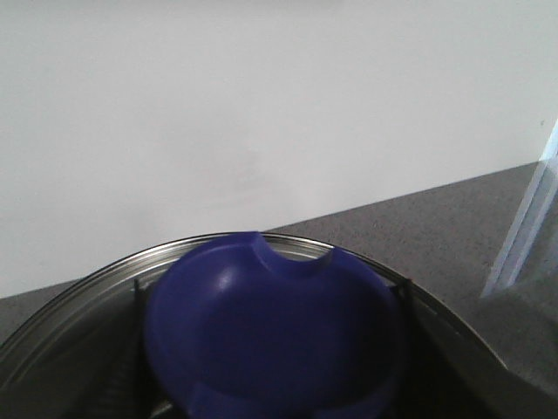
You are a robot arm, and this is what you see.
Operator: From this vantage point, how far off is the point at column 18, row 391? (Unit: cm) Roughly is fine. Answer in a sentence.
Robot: The estimated depth of the point at column 18, row 391 from the camera is 7 centimetres.
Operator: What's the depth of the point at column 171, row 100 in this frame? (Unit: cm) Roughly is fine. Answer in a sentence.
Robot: In this image, the depth of the point at column 171, row 100 is roughly 36 centimetres.
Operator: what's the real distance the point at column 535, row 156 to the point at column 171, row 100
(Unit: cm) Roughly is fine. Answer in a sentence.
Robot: The 3D distance between the point at column 535, row 156 and the point at column 171, row 100 comes to 58 centimetres.
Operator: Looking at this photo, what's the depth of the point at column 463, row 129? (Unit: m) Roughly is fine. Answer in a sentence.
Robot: The point at column 463, row 129 has a depth from the camera of 0.56 metres.
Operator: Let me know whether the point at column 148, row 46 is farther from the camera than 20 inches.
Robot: no
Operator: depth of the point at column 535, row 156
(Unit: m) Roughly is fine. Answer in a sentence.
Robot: The point at column 535, row 156 sits 0.67 metres from the camera.
